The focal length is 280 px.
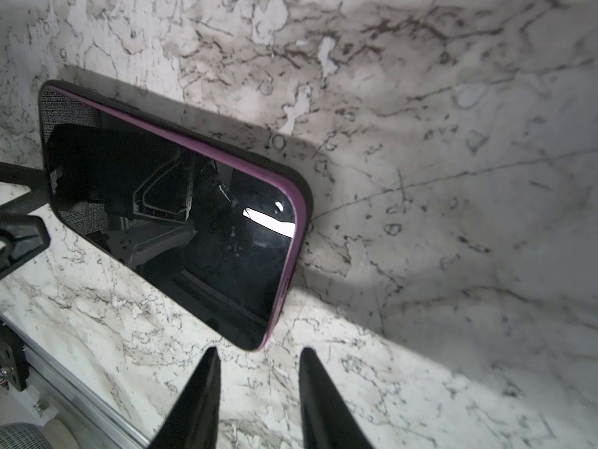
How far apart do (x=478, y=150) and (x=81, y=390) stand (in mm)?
328

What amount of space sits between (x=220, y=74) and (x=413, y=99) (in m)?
0.07

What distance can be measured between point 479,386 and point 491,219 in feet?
0.18

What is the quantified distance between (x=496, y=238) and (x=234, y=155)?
0.278ft

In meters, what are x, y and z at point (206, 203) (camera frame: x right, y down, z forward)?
(-0.038, -0.008, 0.107)

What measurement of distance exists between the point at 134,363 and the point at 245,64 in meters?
0.20

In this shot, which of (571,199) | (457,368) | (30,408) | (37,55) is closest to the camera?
(571,199)

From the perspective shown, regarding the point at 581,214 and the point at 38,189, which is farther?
the point at 38,189

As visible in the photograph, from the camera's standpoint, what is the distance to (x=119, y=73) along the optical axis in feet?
0.38

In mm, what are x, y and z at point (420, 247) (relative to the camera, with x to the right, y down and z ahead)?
(38, 7, 97)

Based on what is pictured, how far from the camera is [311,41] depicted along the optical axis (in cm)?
8.7

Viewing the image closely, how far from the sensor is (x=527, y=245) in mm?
88

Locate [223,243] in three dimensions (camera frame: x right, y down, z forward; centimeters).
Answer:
(-3.1, 0.7, 11.0)

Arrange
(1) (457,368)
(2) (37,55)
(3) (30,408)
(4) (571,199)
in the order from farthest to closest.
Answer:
(3) (30,408) → (2) (37,55) → (1) (457,368) → (4) (571,199)

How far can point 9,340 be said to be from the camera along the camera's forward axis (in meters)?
0.25

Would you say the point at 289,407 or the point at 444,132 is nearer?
the point at 444,132

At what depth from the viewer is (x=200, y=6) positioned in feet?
0.31

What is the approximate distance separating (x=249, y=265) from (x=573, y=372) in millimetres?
102

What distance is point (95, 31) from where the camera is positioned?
0.11m

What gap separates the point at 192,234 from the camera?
11.5cm

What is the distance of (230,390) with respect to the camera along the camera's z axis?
0.509 ft

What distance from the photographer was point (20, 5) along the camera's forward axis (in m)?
0.12

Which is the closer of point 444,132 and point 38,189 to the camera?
point 444,132
